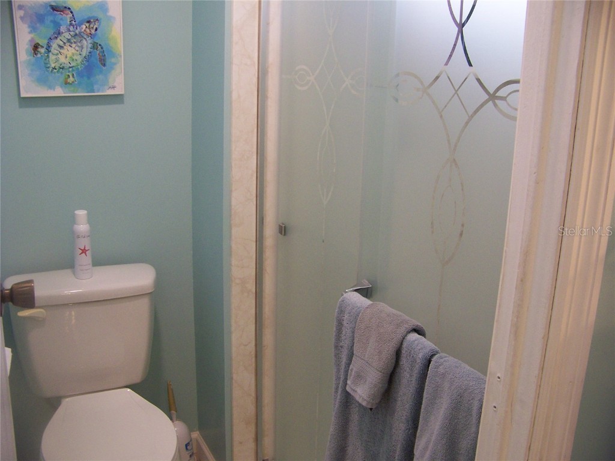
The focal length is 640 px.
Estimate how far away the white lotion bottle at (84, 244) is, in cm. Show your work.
Edge pixels: (82, 210), (83, 279)
Actual size ~ 20.6 cm
Size in the image = sqrt((83 - 82)**2 + (279 - 210)**2) = 69 px
Depth = focal length * actual size / size in the image = 640 * 20.6 / 69 = 191.1 cm
